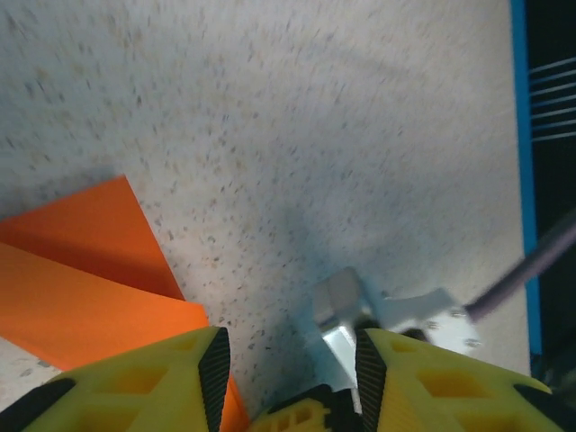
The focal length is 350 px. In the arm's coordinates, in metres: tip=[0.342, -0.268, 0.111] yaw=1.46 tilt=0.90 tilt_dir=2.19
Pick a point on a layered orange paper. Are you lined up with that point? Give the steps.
Layered orange paper: pixel (73, 310)
Going straight down, the gripper lands at: (160, 301)
Gap right in the picture ≈ -0.034 m
Gap up in the picture ≈ 0.000 m
Picture right, in the arm's axes = (cos(yaw), sin(yaw)) = (cos(1.46), sin(1.46)) = (0.111, 0.994)
Picture up, in the arm's axes = (-sin(yaw), cos(yaw)) = (-0.994, 0.111)
Move = gap right · picture right + gap up · picture up = -0.034 · (0.111, 0.994) + 0.000 · (-0.994, 0.111) = (-0.004, -0.034) m
Goal = tip + move = (0.342, -0.268) + (-0.004, -0.034) = (0.338, -0.302) m
Distance to move = √((-0.004)² + (-0.034)²) = 0.034 m
Lined up (within 0.02 m)? 0.034 ≥ 0.02, so no
